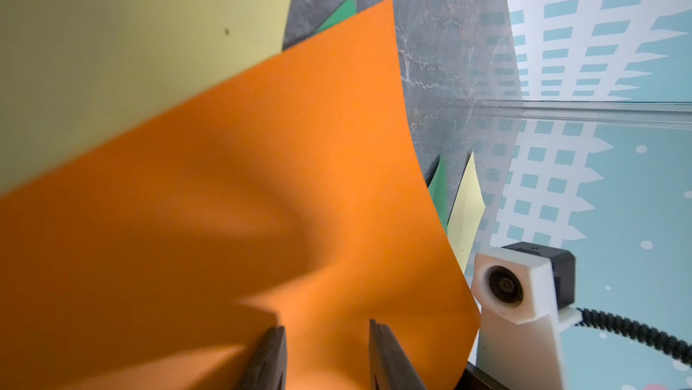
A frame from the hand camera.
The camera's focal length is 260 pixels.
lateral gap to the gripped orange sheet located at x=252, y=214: left: 2.1 cm
